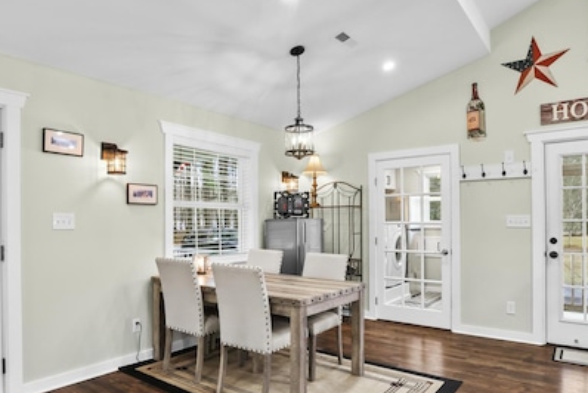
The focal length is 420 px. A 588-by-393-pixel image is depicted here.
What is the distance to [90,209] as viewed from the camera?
10.5 feet

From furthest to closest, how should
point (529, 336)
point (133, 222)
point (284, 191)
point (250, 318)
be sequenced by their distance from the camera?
point (284, 191)
point (529, 336)
point (133, 222)
point (250, 318)

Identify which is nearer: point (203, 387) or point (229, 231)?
point (203, 387)

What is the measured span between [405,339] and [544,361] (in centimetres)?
118

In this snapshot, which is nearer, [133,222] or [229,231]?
[133,222]

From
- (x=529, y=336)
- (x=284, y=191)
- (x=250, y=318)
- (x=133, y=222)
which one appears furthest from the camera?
(x=284, y=191)

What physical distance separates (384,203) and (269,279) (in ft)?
7.27

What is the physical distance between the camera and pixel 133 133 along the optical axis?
3575 mm

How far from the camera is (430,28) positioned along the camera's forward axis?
13.0 feet

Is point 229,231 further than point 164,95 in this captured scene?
Yes

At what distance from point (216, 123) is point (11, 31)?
2.14 metres

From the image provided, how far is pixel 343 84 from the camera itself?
4615 millimetres

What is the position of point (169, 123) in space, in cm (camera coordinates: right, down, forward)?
(-120, -68, 389)

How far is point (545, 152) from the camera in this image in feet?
14.3

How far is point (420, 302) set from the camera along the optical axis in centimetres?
494

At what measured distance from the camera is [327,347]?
4.04 metres

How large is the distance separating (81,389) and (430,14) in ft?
13.5

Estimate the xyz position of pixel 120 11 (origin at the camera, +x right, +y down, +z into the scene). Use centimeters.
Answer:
(-117, -123, 276)

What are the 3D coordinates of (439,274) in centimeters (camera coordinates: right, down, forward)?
(163, 90, 487)

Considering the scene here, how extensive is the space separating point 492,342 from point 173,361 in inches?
125

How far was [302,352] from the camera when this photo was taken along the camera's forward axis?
2646mm

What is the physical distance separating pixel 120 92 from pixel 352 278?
348cm

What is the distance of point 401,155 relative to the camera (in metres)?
5.08
